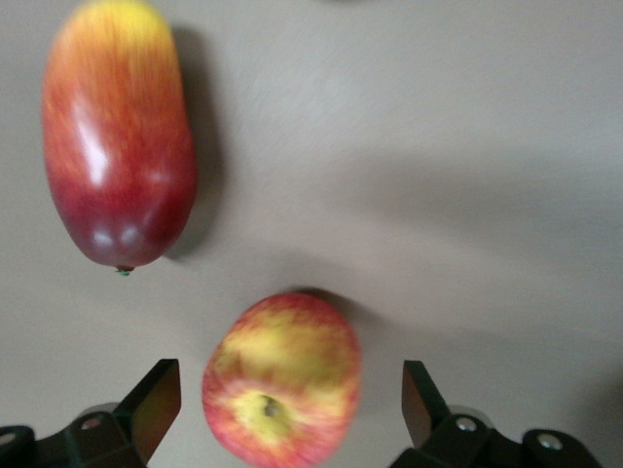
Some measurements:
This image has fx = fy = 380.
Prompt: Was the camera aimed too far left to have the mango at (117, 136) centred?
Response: no

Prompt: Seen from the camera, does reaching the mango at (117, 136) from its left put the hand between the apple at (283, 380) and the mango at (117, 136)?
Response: no

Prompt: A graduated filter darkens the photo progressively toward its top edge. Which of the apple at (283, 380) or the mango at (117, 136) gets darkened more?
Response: the mango

